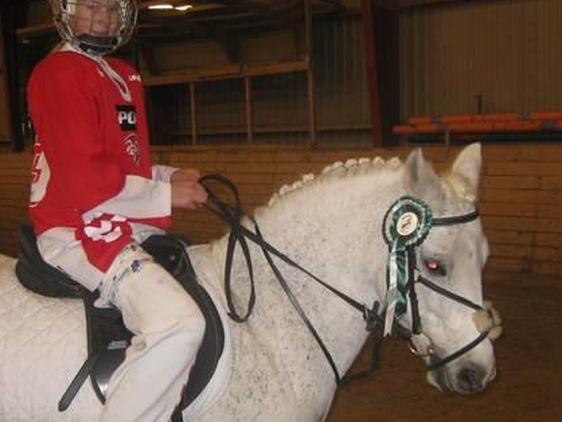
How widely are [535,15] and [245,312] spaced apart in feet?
31.2

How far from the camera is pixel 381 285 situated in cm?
242

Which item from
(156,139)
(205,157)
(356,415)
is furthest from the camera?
(156,139)

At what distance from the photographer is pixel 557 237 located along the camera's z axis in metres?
7.77

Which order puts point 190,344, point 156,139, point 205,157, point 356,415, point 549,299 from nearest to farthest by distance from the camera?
point 190,344, point 356,415, point 549,299, point 205,157, point 156,139

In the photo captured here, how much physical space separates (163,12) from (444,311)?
12263 mm

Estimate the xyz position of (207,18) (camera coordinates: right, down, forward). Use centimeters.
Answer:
(-135, -355, 1355)

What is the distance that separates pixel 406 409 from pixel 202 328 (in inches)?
143

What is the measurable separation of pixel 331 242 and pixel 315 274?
0.41 feet

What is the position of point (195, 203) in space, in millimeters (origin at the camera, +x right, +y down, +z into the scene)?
(-300, -26, 2569)

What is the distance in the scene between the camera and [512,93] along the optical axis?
10888 millimetres

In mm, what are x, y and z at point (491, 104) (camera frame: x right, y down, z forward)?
(3167, -1608, 11080)

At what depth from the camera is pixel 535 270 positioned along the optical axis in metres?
7.91

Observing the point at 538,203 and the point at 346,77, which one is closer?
the point at 538,203

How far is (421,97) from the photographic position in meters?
11.8

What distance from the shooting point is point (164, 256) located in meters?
2.54

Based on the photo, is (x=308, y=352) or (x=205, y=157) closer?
(x=308, y=352)

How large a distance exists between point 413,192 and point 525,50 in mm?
9226

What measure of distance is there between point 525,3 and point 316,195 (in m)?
9.27

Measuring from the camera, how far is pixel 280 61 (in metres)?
12.7

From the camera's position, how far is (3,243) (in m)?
13.1

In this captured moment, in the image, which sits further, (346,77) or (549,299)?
(346,77)

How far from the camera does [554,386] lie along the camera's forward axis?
5797mm
